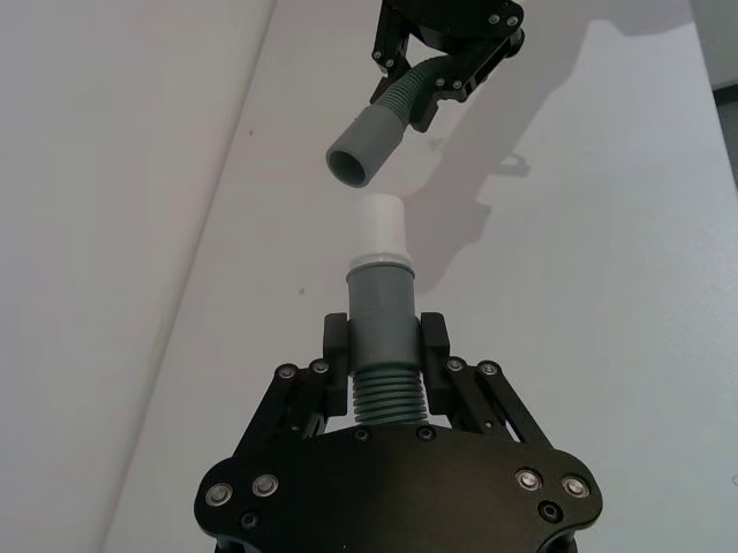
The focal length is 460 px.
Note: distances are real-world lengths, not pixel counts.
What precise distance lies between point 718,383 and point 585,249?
0.103m

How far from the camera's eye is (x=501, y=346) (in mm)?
286

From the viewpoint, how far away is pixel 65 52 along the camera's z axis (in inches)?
13.71

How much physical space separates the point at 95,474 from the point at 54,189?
0.710 feet

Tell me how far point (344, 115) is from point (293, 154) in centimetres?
6.3

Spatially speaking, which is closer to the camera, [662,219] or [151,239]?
[662,219]

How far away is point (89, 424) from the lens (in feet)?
1.121

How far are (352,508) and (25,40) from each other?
1.309ft

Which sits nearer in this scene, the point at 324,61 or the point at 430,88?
the point at 430,88

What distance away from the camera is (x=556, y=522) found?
90mm

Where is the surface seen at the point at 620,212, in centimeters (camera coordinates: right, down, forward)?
(16.3, -4.3, 29.1)

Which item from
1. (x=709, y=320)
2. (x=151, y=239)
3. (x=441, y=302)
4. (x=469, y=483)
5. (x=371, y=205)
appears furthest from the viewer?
(x=151, y=239)

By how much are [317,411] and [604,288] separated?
21.3 centimetres

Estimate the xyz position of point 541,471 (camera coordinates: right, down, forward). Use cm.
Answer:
(3.8, 4.3, 9.9)

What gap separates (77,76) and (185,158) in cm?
11.7

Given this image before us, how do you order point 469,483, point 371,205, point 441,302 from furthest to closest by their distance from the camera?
point 441,302 > point 371,205 > point 469,483

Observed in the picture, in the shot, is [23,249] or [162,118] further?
[162,118]

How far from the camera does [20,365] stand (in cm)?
30.2

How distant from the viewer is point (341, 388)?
147mm

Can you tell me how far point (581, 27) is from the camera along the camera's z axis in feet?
1.208

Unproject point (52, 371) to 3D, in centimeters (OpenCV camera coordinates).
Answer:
(-22.6, 6.7, 32.2)

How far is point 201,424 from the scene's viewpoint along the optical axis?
34.3 centimetres

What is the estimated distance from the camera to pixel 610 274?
0.910ft
